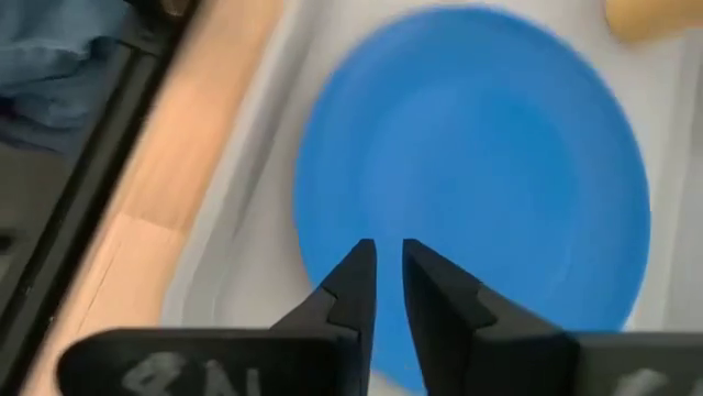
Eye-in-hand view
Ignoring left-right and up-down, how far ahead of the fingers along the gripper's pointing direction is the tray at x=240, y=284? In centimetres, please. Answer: 9.1 centimetres
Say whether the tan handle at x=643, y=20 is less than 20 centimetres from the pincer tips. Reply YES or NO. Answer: NO
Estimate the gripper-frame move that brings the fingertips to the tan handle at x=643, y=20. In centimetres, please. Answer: right by 21.6 centimetres; up by 8.8 centimetres; forward by 21.0 centimetres
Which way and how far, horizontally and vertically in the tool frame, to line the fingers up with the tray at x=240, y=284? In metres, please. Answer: left by 0.079 metres; down by 0.071 metres
